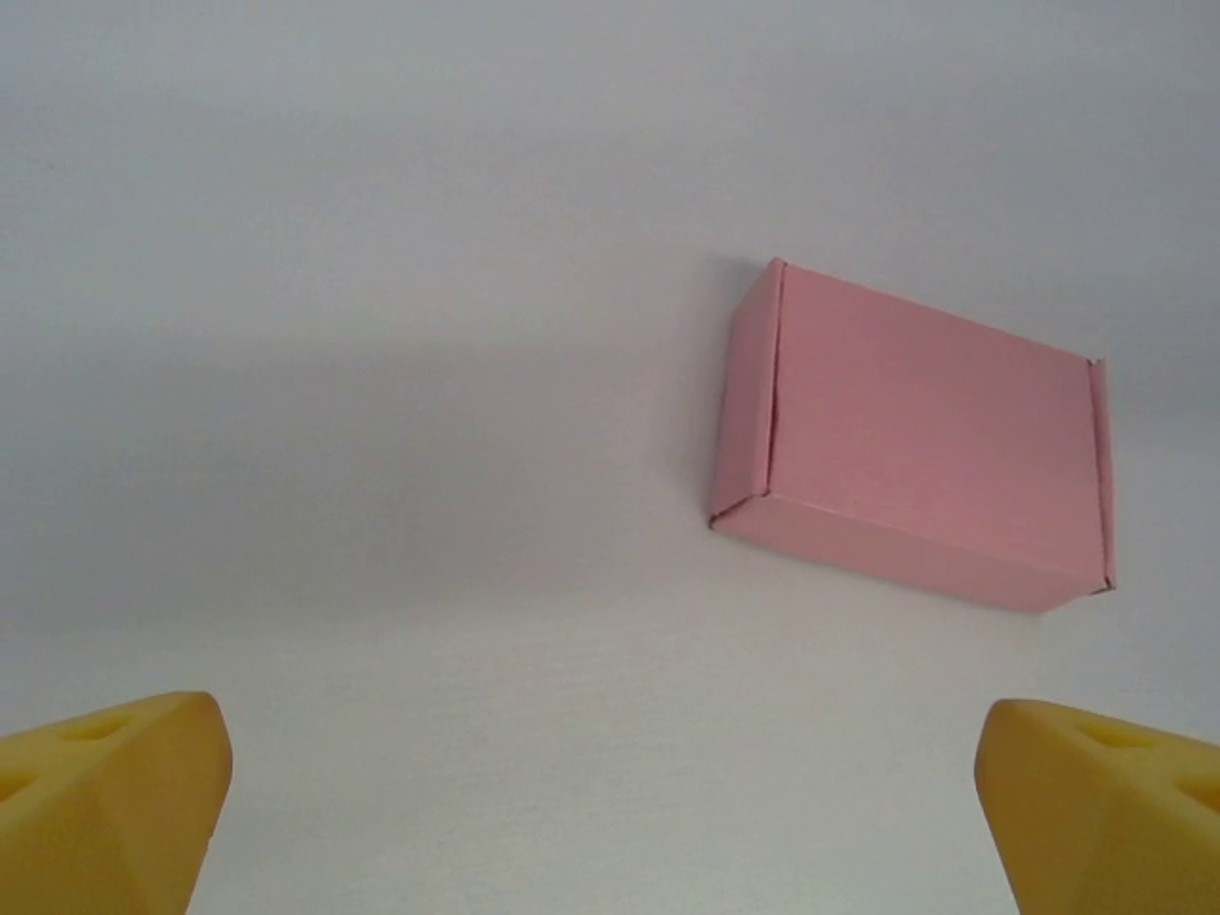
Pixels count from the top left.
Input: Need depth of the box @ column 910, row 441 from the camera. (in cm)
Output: The range from the camera to the box @ column 910, row 441 is 26.8 cm.
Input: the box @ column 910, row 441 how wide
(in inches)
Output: The span of the box @ column 910, row 441 from edge to edge is 4.2 in.
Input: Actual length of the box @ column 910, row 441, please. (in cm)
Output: The physical length of the box @ column 910, row 441 comes to roughly 15.2 cm.
